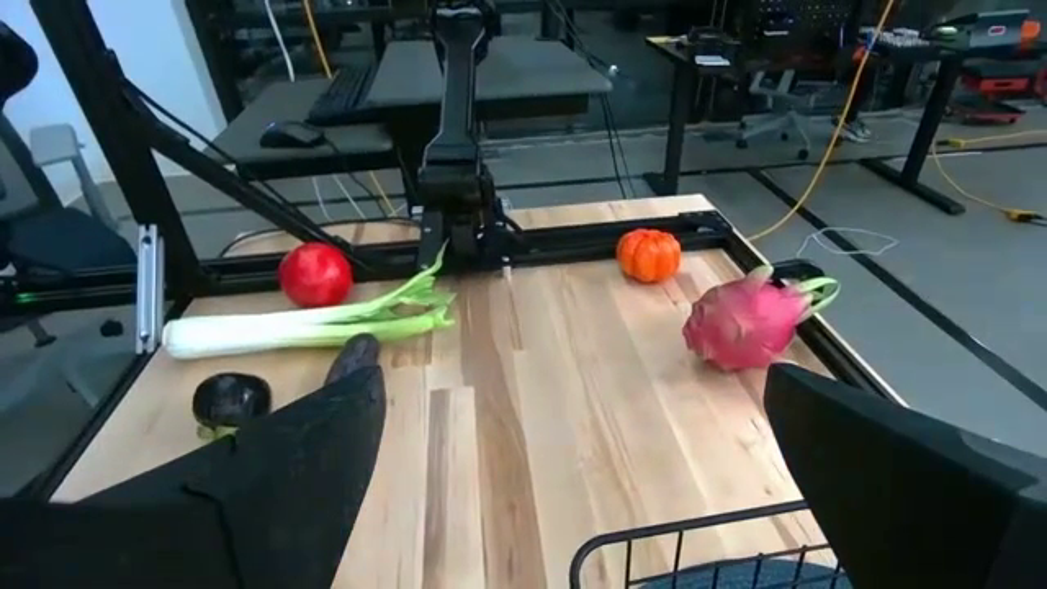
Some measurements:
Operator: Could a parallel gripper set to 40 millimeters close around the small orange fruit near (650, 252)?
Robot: No.
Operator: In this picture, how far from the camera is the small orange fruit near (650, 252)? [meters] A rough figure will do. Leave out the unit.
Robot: 0.66
